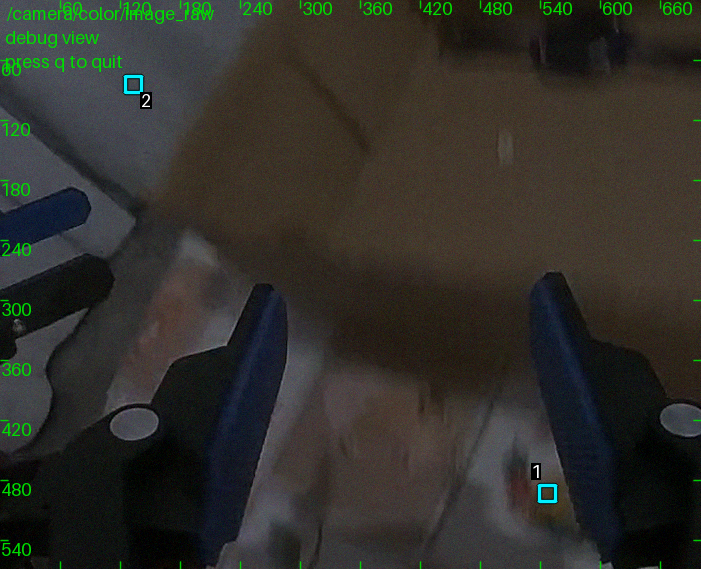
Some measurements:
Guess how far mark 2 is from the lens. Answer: 1393 mm
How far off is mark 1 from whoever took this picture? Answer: 247 mm
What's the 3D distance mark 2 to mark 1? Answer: 1386 mm
